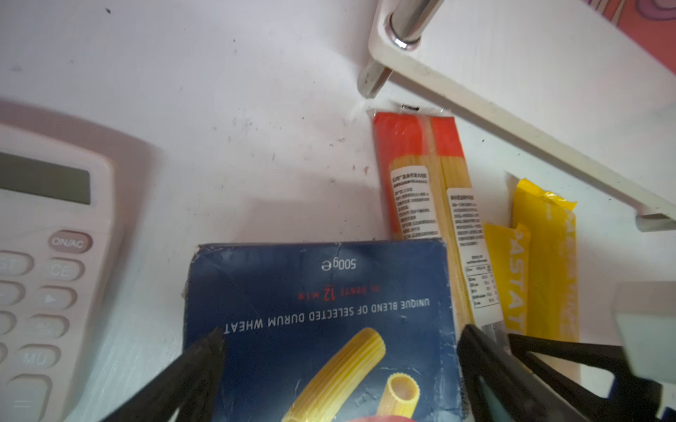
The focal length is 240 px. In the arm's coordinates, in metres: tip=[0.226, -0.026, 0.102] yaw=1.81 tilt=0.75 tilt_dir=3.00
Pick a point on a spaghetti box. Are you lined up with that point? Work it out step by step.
Spaghetti box: at (334, 317)
Spot straight below the gripper: (321, 327)
Gap right in the image ≈ 0.007 m
Gap up in the image ≈ 0.003 m
Image right, in the arm's axes = (cos(yaw), sin(yaw)) = (cos(1.81), sin(1.81)) = (-0.237, 0.972)
Image up, in the arm's axes = (-sin(yaw), cos(yaw)) = (-0.972, -0.237)
Move = gap right × image right + gap up × image up = 0.007 × (-0.237, 0.972) + 0.003 × (-0.972, -0.237) = (-0.005, 0.006) m
New position = tip + move = (0.226, -0.026) + (-0.005, 0.006) = (0.221, -0.020) m
Distance to move = √((-0.005)² + 0.006²) = 0.008 m
Lined up (within 0.02 m)? 0.008 < 0.02, so yes
